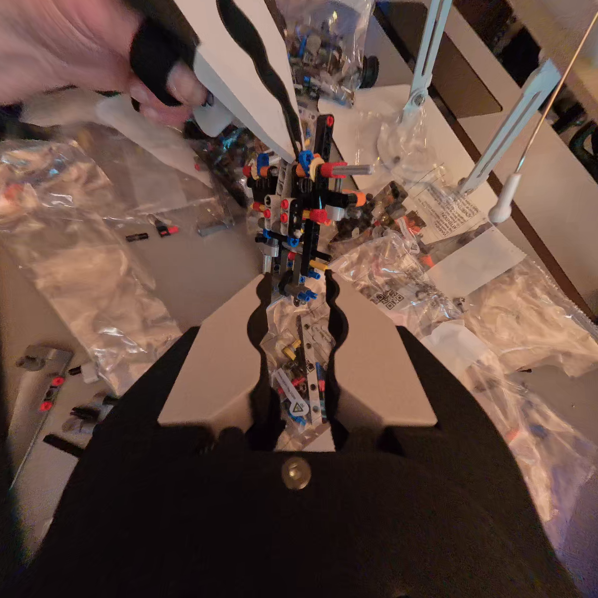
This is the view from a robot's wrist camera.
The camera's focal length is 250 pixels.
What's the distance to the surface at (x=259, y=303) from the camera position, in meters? Approx. 0.104 m
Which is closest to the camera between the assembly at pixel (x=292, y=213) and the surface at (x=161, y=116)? The assembly at pixel (x=292, y=213)
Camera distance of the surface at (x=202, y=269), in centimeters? Approx. 21.9 cm
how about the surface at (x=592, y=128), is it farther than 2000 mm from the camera No
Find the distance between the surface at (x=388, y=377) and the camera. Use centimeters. Approx. 7.4 cm
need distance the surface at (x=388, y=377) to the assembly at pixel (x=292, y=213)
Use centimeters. Approx. 11.0 cm
